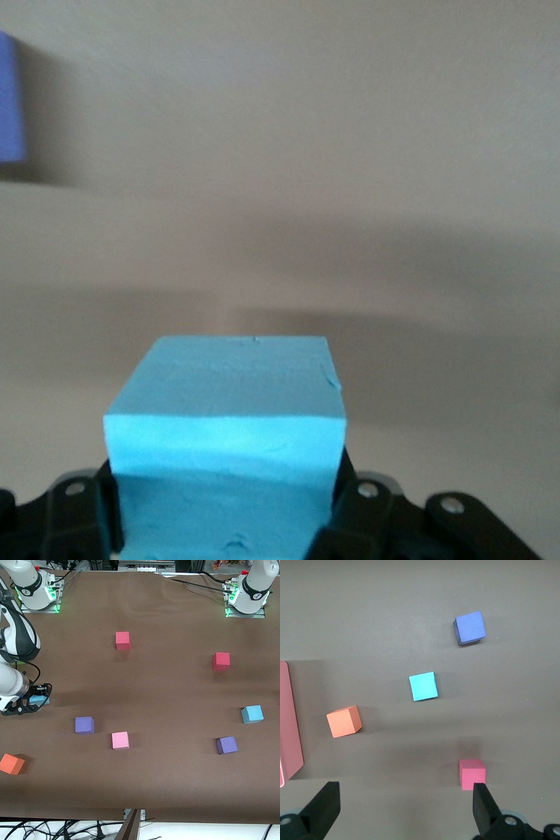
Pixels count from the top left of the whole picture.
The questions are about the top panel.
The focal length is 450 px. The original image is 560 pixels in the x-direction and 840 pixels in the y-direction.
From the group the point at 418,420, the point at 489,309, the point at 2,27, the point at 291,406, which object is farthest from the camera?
the point at 418,420

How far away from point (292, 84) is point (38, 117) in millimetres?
136

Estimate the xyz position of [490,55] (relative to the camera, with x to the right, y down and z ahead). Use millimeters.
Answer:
(107, -115, 232)

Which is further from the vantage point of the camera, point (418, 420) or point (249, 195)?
point (418, 420)

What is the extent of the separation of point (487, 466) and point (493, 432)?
1.04 inches

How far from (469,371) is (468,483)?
3.36 inches

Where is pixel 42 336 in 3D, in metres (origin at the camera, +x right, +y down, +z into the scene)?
(-0.146, 0.035, 0.272)

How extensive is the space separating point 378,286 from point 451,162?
3.10 inches

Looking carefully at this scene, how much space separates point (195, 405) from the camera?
11.6 centimetres

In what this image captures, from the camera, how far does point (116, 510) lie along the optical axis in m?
0.120

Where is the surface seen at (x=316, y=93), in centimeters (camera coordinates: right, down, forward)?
(1.9, -9.7, 23.5)

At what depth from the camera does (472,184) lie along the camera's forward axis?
250 millimetres

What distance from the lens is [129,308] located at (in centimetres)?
26.8

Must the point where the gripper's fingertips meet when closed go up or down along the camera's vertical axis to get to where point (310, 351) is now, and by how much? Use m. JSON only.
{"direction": "up", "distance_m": 0.036}

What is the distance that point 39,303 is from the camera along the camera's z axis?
26.6 cm

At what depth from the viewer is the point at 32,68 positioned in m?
0.229

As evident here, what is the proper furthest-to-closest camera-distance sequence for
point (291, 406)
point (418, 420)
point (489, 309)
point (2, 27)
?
point (418, 420) > point (489, 309) > point (2, 27) > point (291, 406)

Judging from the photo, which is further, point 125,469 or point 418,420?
point 418,420

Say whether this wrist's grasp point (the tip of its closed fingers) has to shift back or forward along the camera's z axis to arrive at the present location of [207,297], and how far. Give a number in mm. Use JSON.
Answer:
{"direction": "forward", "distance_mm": 103}

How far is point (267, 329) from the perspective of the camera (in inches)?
10.74

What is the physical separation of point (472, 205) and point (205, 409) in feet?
0.662

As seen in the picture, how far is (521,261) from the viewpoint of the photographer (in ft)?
0.864

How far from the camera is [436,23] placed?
0.227m

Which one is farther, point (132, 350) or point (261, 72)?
point (132, 350)

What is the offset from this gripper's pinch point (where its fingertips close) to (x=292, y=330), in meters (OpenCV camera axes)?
(0.022, -0.030, 0.110)

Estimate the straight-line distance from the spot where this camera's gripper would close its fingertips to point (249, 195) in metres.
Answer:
0.138
